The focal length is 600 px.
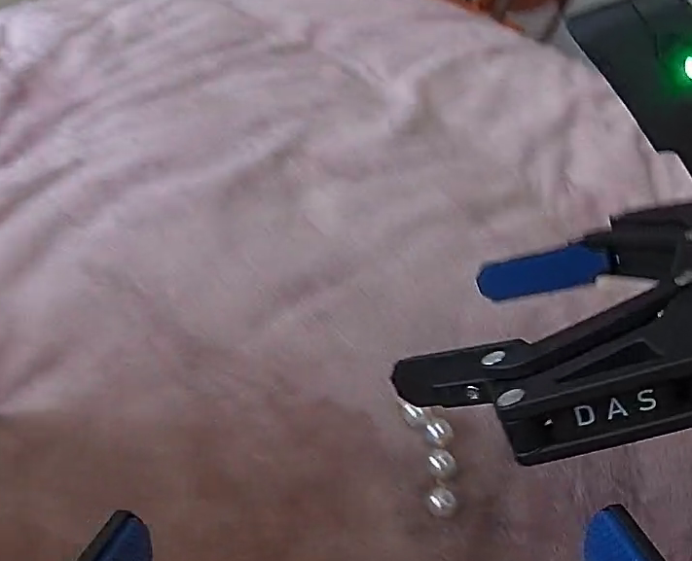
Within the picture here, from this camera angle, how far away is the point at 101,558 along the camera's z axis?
0.087 metres

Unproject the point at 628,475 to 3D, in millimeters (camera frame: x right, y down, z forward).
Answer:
(132, 88, 246)

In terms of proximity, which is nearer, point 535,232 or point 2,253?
point 2,253

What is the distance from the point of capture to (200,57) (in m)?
0.502

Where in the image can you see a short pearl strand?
[440, 465]

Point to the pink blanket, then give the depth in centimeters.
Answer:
(211,191), 35.8 centimeters

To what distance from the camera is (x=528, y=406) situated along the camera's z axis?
14.1cm

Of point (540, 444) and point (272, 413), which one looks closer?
point (540, 444)

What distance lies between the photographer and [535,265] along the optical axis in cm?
24.6

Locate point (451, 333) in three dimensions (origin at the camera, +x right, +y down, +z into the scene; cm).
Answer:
(5.2, 2.6, 29.4)

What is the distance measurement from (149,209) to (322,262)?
112 millimetres

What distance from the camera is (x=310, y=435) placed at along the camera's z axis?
0.247 metres

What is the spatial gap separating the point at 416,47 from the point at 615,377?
48.9 centimetres

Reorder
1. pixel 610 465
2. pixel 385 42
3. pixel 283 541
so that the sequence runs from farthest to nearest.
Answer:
1. pixel 385 42
2. pixel 610 465
3. pixel 283 541

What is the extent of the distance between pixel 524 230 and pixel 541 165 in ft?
0.287

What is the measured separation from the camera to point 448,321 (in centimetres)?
30.0

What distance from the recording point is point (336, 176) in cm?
38.1

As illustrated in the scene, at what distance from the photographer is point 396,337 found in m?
0.289

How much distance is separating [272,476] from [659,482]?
18.0 centimetres
